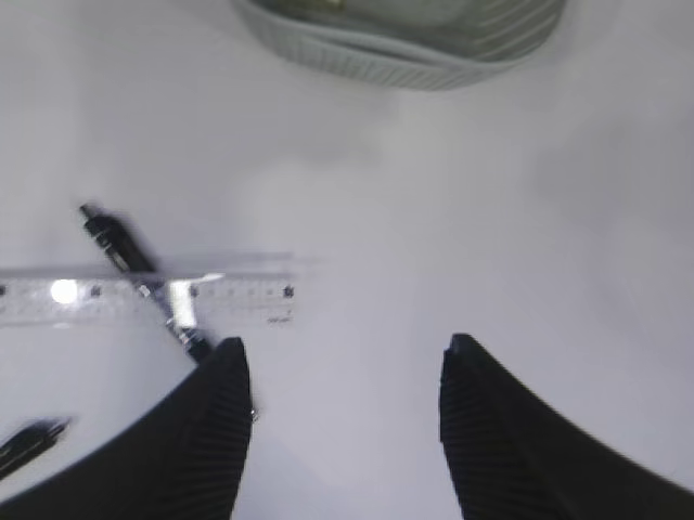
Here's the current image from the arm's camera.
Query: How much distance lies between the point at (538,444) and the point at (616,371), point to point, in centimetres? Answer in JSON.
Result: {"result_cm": 28.0}
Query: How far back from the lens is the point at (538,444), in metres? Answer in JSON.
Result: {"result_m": 0.076}
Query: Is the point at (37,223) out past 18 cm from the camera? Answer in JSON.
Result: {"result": true}
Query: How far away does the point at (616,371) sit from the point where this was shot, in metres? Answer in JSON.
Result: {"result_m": 0.319}
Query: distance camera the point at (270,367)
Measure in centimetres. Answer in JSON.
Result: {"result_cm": 29.8}
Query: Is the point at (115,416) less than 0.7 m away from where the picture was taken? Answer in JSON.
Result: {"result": true}
